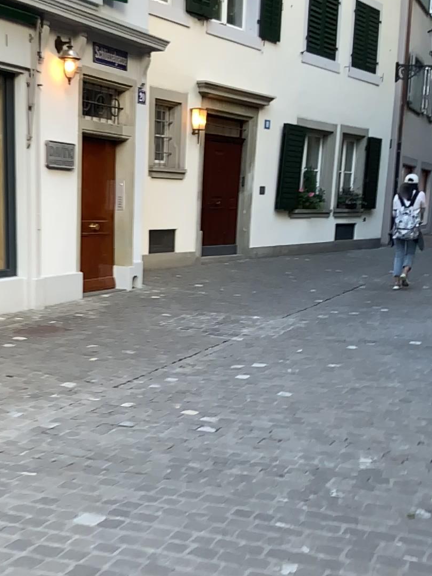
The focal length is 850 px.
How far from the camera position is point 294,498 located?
3623mm

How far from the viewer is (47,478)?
3.81 m

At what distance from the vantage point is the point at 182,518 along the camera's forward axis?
336cm

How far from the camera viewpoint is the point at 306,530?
3.27m

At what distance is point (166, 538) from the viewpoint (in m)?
3.15
